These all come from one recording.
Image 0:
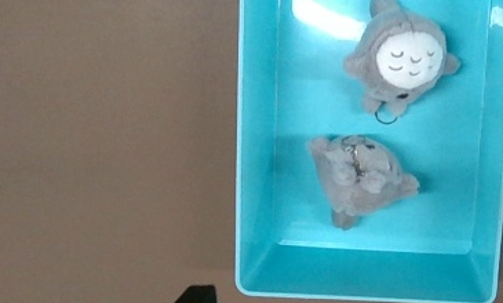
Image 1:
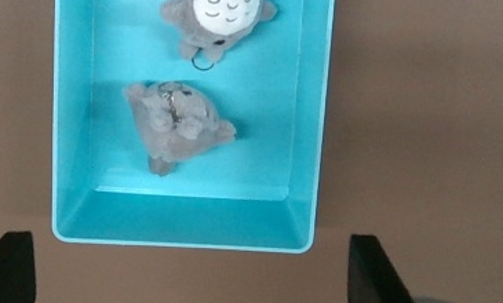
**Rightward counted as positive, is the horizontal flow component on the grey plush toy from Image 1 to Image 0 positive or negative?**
positive

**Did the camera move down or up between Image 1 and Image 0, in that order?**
up

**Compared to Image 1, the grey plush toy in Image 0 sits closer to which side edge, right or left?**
right

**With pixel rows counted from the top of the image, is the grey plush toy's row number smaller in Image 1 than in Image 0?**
yes

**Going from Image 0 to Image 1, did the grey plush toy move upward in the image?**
yes

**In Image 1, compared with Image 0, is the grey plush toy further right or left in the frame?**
left

